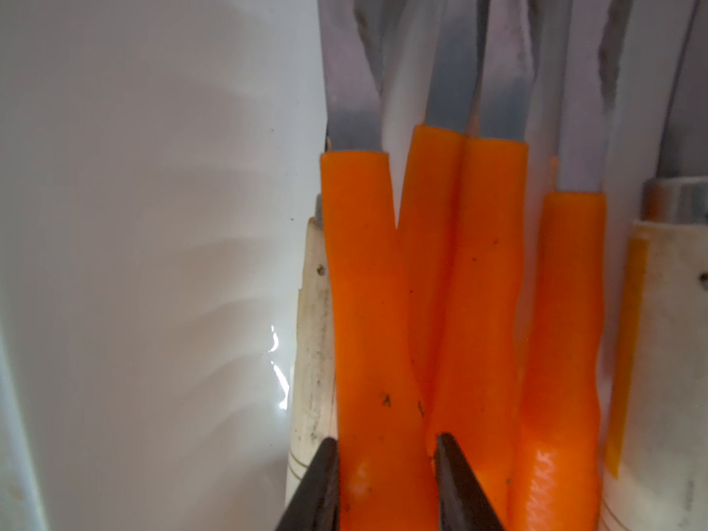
Give the depth of point <467, 257> relative to the camera. Answer in a sentence. -> It's about 8 cm away.
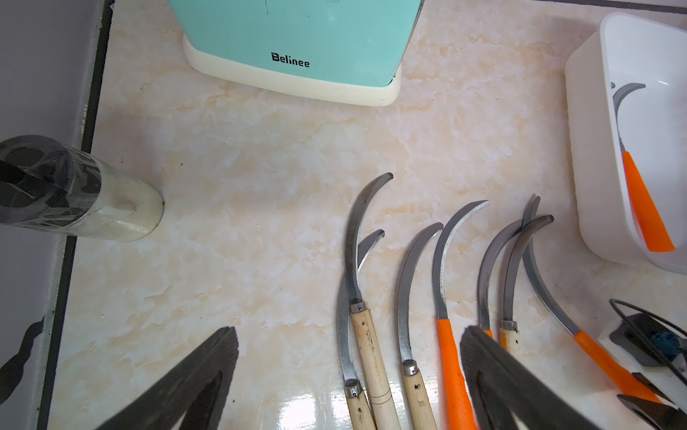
Give the depth of point <222, 62> relative to the camera. Answer in a sentence. -> It's about 29 cm away.
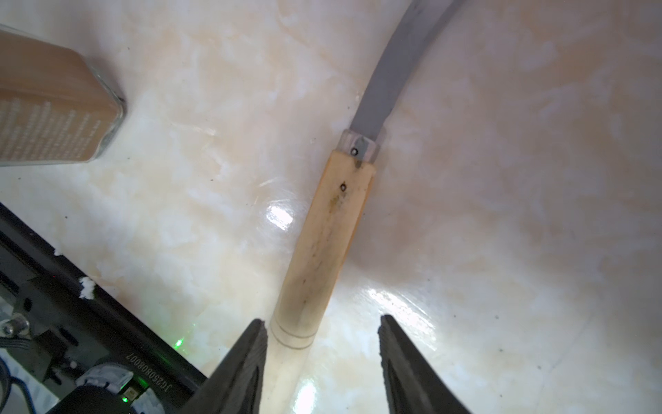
Give the depth of point <570, 362> relative to the camera. Answer in a sentence. -> It's about 10 cm away.
